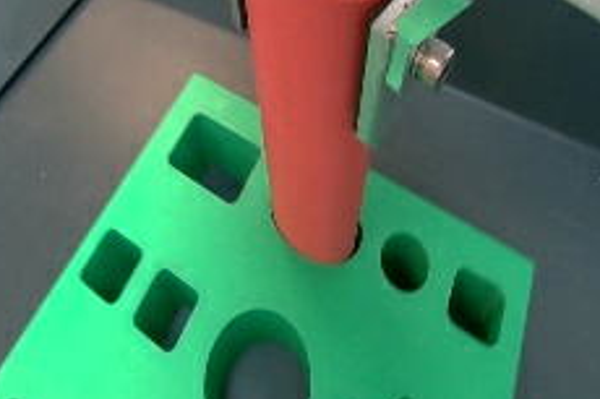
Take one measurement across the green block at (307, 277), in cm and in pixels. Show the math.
Real size ≈ 25.6 cm
Edges: (61, 277), (530, 277)
Size in pixels = 530 - 61 = 469 px
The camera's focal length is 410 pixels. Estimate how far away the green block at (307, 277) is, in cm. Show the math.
Distance from the camera = focal length * real size / size in pixels = 410 * 25.6 / 469 = 22.4 cm
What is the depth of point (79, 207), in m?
0.298
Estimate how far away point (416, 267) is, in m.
0.241
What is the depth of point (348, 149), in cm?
15.8
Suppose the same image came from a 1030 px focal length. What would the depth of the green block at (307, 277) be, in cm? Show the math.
Distance from the camera = focal length * real size / size in pixels = 1030 * 25.6 / 469 = 56.2 cm
